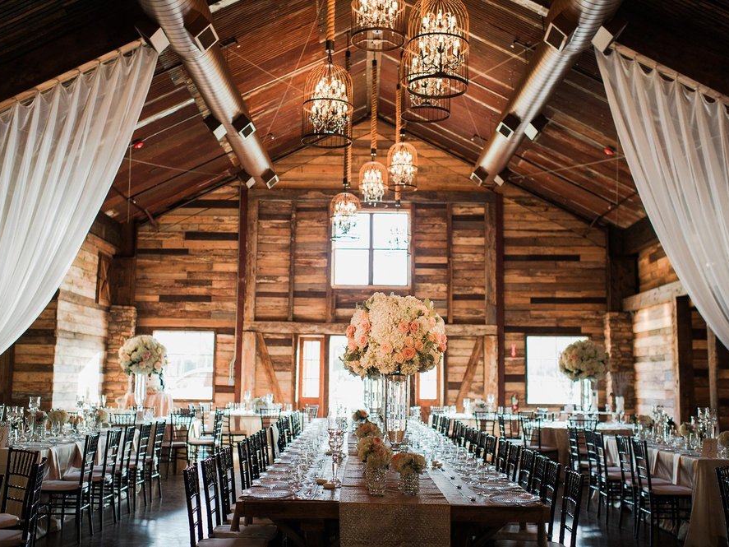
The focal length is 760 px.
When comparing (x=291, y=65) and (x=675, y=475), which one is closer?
(x=675, y=475)

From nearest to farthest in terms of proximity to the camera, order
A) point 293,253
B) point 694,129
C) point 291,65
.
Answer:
point 694,129
point 291,65
point 293,253

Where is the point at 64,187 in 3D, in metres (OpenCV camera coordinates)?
(-2.89, -0.83, 7.33)

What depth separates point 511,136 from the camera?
40.1 feet

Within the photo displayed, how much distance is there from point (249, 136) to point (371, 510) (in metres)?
9.38

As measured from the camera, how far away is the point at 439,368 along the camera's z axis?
1624 centimetres

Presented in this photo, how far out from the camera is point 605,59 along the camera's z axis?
7887mm

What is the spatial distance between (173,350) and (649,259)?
32.9 ft

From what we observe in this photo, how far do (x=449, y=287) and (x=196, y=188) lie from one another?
230 inches

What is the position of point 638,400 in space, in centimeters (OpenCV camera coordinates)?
(555, 259, 1552)

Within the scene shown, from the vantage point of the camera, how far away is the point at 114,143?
25.0 ft

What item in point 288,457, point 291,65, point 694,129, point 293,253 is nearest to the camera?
point 288,457

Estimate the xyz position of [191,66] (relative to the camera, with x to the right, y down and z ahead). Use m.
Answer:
(-2.10, -2.50, 9.22)

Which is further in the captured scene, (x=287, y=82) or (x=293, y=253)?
(x=293, y=253)

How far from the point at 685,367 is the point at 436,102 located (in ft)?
21.2

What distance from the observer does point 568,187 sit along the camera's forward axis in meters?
15.3

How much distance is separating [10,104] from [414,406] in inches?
407

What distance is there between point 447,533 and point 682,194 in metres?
4.47

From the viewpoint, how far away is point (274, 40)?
11.6 meters

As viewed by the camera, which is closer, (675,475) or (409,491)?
(409,491)

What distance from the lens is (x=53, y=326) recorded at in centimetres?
1298

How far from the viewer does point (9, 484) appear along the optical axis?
6.85 metres

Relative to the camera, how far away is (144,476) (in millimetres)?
9323
